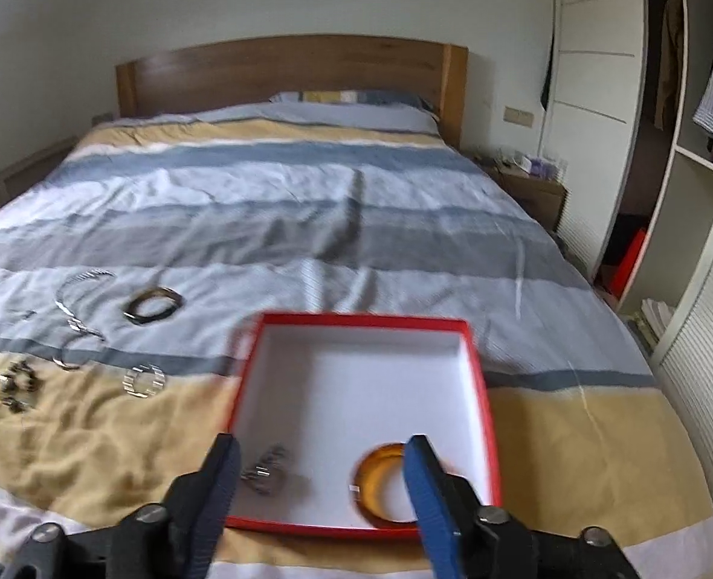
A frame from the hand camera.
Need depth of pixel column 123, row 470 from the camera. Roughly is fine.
roughly 236 mm
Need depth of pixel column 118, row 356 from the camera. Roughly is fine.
roughly 344 mm
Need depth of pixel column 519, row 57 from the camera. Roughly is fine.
roughly 1578 mm
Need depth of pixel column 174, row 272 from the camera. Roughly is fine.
roughly 490 mm
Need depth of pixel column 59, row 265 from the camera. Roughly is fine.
roughly 497 mm
